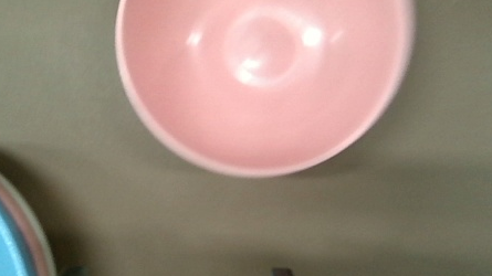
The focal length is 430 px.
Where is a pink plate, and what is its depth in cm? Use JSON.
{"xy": [264, 22], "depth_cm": 24.1}
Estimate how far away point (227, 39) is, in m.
0.242
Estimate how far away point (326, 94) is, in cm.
22.3
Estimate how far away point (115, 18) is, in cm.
26.2
